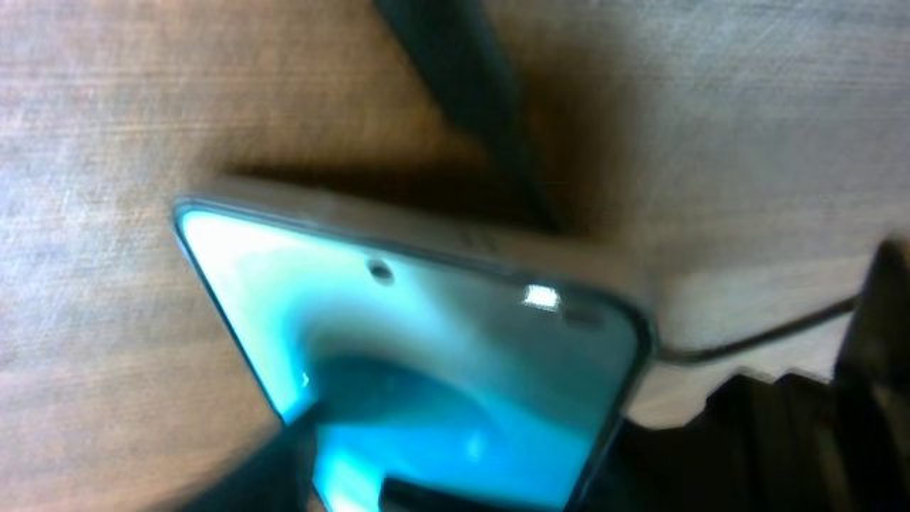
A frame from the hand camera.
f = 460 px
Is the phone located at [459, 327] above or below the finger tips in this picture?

Above

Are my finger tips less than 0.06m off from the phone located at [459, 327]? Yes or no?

Yes

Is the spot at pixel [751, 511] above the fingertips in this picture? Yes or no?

No

